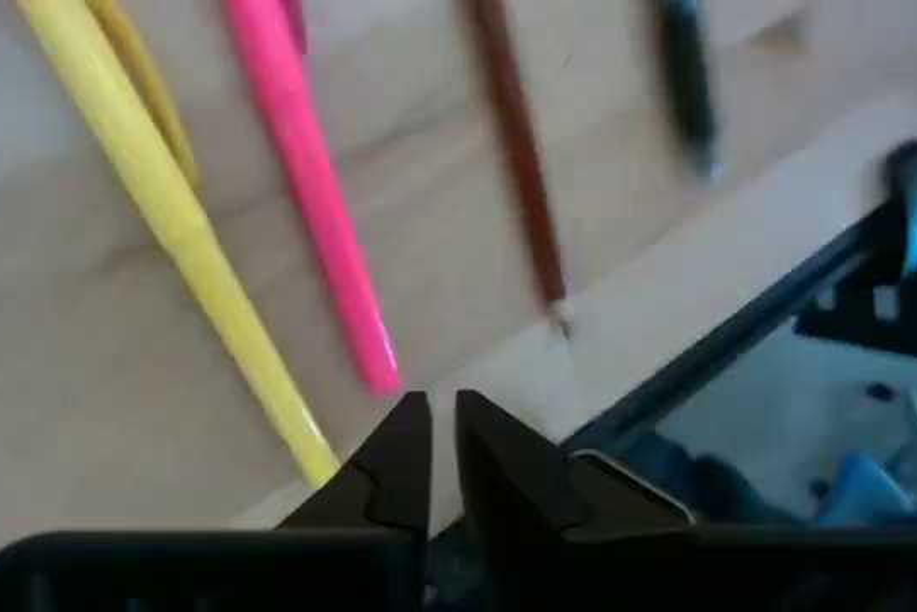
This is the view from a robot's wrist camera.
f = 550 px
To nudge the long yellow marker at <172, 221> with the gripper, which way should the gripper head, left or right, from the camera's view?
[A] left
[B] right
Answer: A
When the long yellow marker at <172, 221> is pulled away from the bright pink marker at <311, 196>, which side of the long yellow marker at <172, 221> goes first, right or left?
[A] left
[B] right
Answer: A
